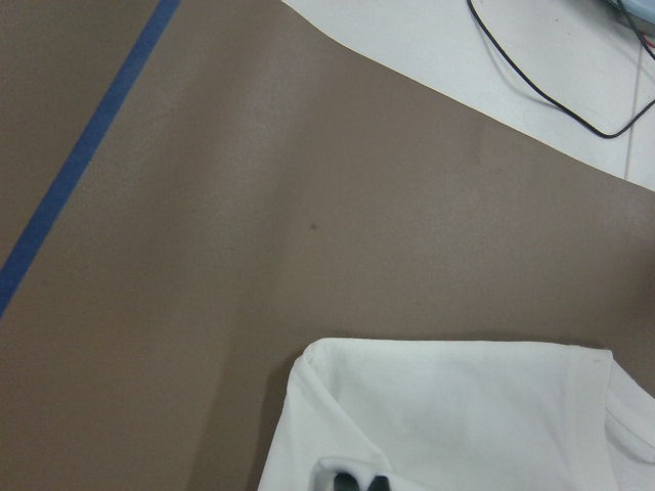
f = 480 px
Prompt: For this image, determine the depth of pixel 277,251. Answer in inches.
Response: 9.8 inches

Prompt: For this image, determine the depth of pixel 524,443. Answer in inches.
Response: 10.0 inches

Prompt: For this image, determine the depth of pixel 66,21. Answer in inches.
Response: 9.8 inches

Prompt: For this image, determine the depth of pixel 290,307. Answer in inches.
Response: 9.5 inches

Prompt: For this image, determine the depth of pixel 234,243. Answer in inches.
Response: 9.6 inches

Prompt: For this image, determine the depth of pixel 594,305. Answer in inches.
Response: 11.5 inches

